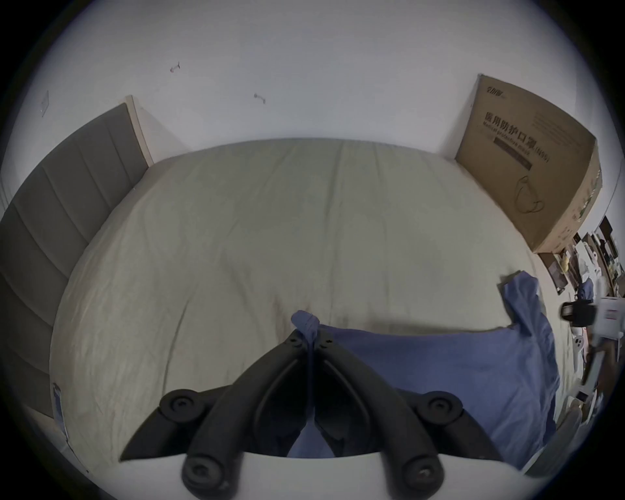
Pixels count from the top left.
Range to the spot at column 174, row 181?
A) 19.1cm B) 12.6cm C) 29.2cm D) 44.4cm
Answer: D) 44.4cm
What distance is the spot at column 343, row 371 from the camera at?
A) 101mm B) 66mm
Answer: B) 66mm
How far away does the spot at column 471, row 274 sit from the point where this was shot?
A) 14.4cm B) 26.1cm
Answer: B) 26.1cm
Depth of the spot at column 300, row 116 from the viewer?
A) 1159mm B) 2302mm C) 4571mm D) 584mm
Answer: D) 584mm
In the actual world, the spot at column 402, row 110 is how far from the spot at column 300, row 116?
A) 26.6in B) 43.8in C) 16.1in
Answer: C) 16.1in
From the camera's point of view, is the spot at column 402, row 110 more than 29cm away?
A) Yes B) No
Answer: A) Yes
